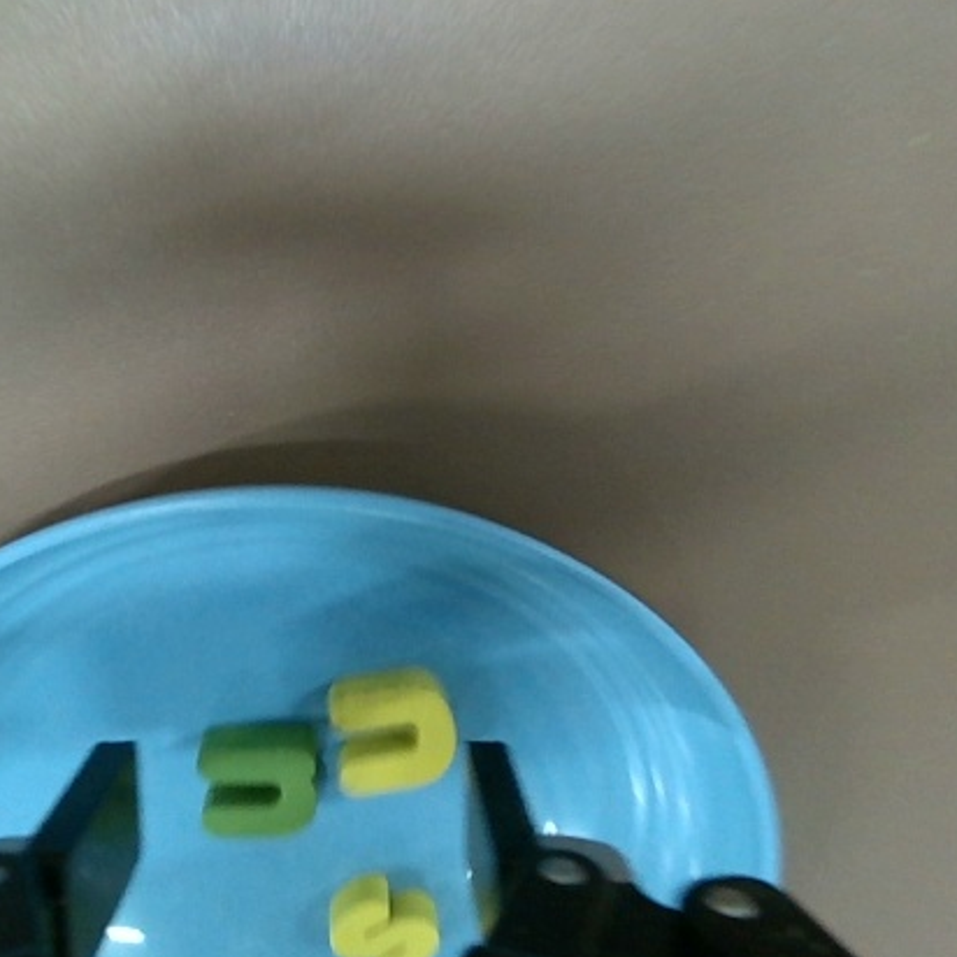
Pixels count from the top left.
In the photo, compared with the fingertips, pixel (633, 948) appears lower.
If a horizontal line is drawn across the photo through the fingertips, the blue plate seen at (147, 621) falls above it.
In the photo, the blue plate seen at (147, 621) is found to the left of the gripper.
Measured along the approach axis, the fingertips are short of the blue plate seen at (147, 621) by 8 mm.
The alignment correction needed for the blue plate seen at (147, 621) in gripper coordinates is 29 mm to the left and 28 mm up.
